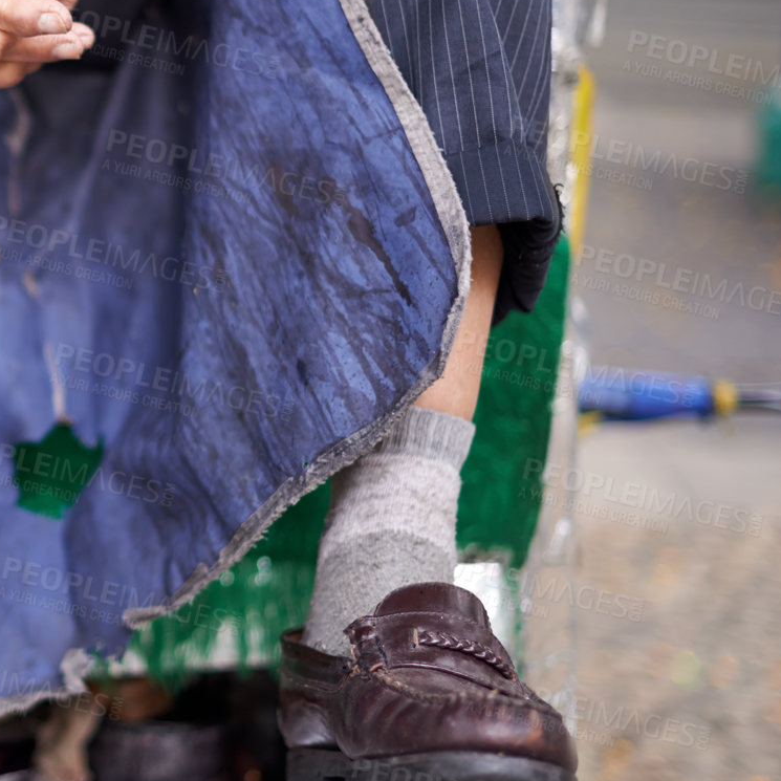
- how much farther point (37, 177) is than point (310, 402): 0.27 meters
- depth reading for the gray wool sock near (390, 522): 1.41 meters
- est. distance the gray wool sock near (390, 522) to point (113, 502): 0.21 meters
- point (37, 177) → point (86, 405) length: 0.18 meters
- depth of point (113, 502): 1.54 meters
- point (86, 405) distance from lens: 1.61 meters
